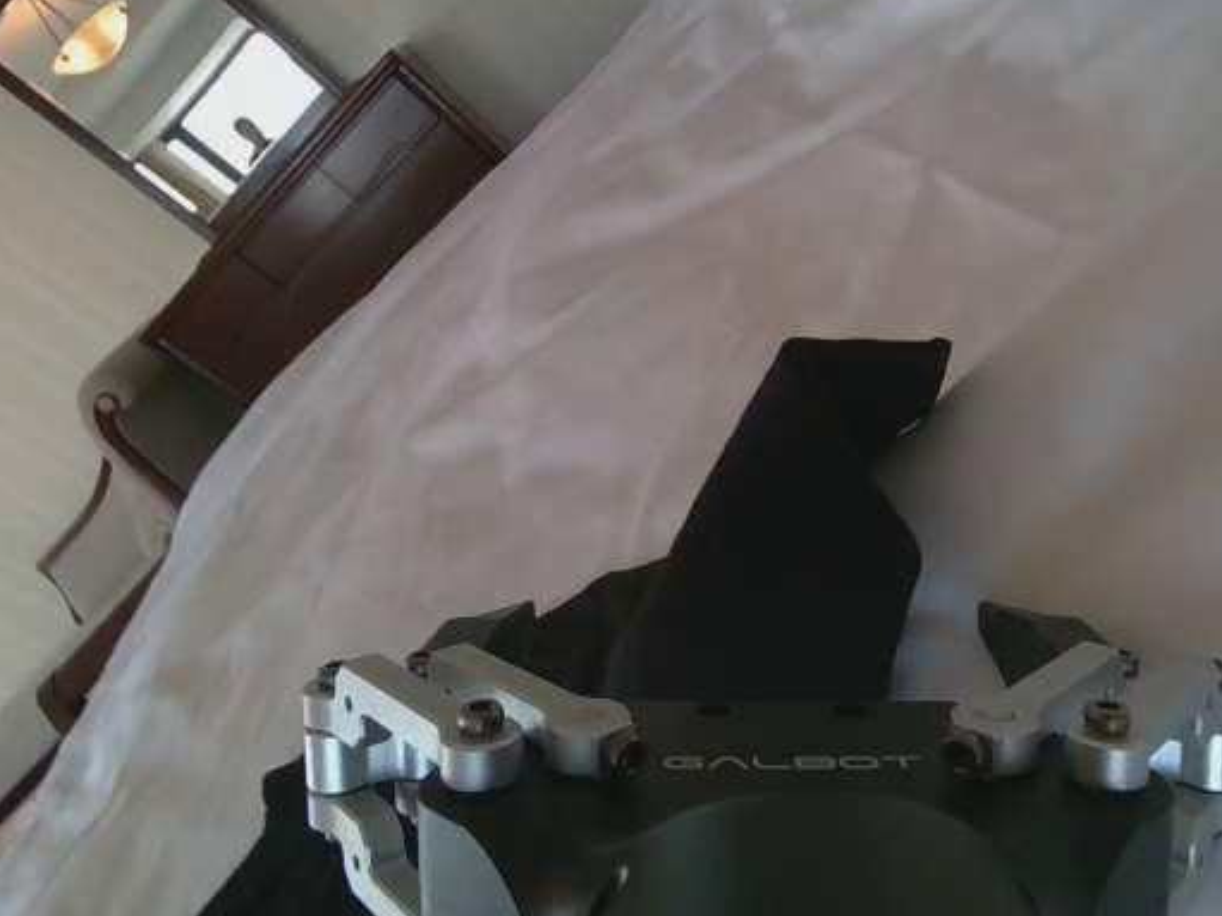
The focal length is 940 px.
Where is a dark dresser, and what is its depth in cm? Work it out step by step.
Location: (381, 166)
Edges: (184, 363), (448, 99)
Apparent span = sqrt((448 - 184)^2 + (363 - 99)^2) = 373 px
Physical span: about 115.1 cm
Distance = focal length * physical span / apparent span = 940 * 115.1 / 373 = 290.1 cm
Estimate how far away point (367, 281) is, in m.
2.894
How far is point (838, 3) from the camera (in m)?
0.582
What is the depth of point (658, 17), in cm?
116.1
